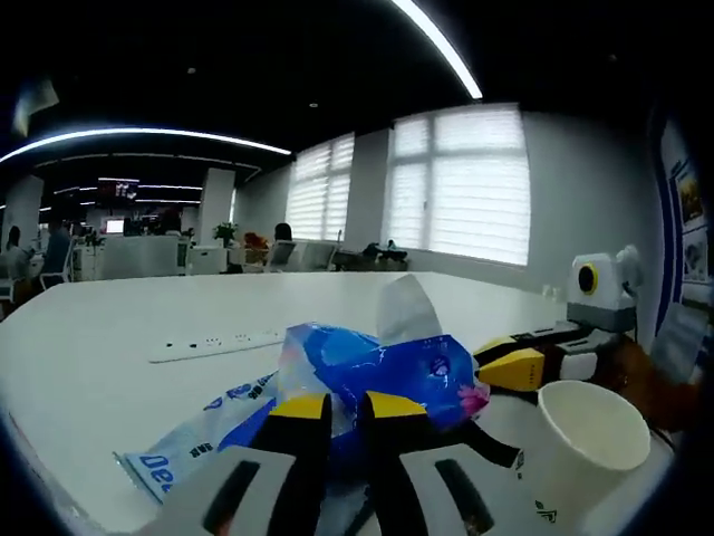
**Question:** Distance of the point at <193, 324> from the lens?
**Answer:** 30.5 cm

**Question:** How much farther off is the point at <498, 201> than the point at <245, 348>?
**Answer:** 167.1 cm

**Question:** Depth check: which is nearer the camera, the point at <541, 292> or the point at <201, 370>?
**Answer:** the point at <201, 370>

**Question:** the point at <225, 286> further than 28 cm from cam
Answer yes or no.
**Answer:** yes

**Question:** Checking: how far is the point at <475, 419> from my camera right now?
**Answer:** 16.0 cm

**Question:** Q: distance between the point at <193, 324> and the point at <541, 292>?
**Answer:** 236.3 cm

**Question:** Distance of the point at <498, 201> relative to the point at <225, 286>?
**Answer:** 237.5 cm

